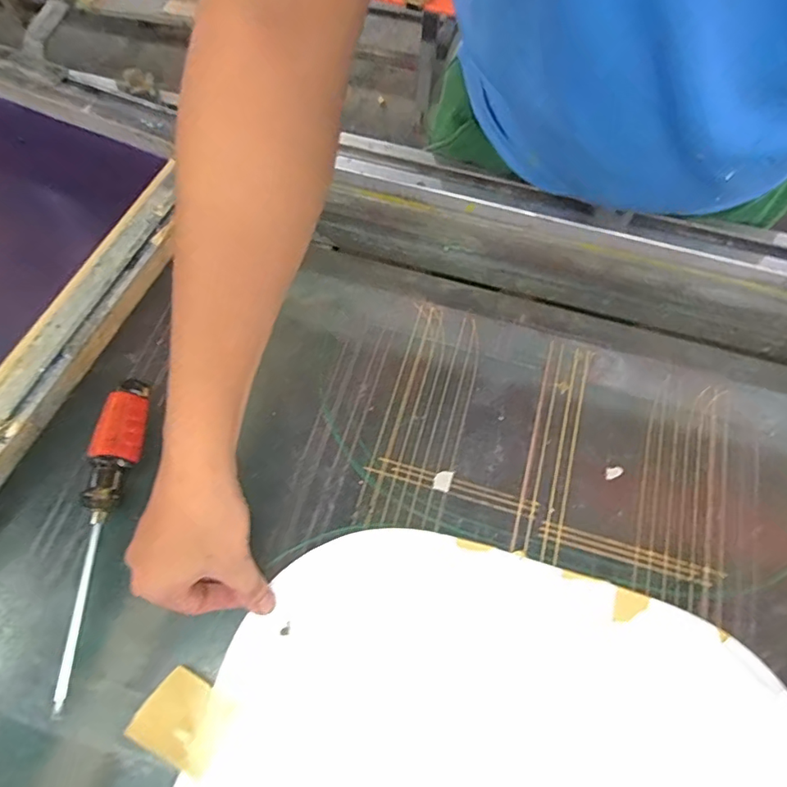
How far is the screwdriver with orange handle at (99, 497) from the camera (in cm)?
38.6
